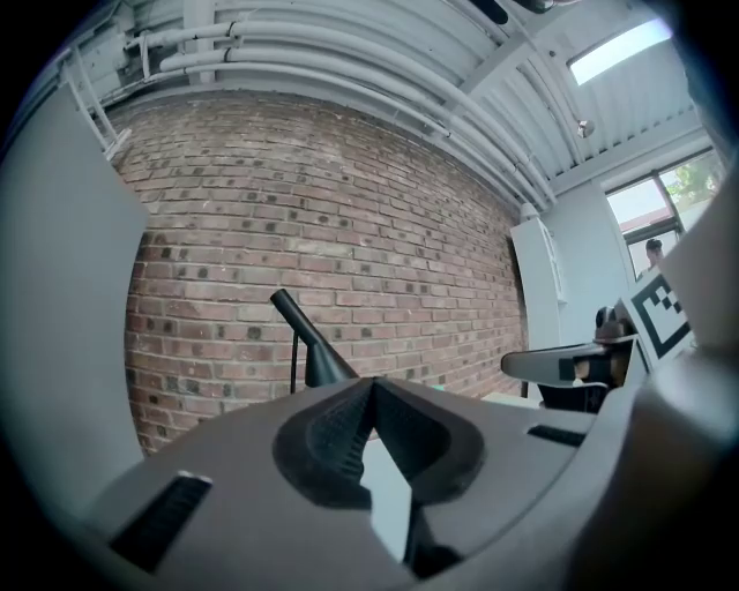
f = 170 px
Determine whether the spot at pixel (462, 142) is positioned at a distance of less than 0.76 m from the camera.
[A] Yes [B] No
[B]
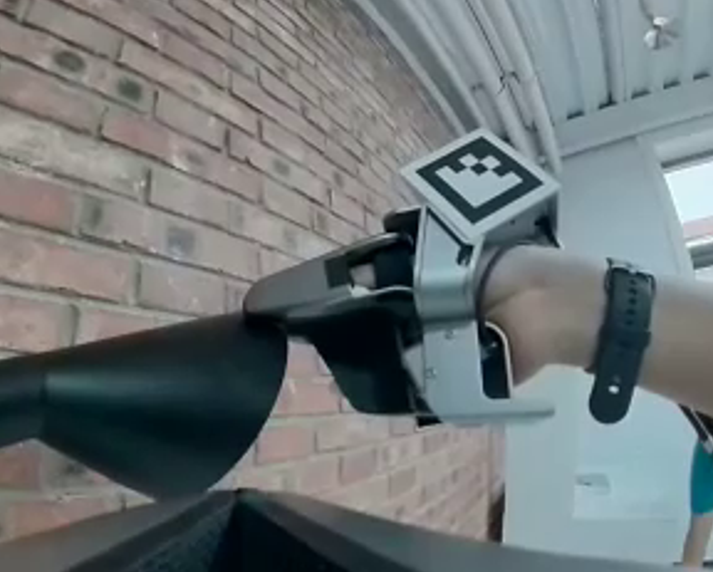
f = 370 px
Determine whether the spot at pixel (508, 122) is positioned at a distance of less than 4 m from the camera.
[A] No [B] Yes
[B]
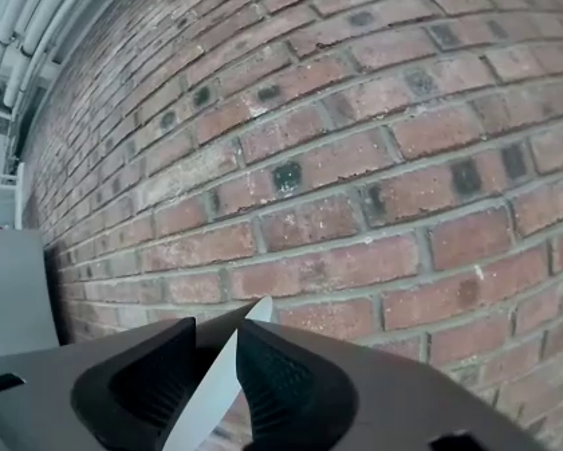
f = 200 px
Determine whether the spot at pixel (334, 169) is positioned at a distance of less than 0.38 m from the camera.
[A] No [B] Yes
[B]
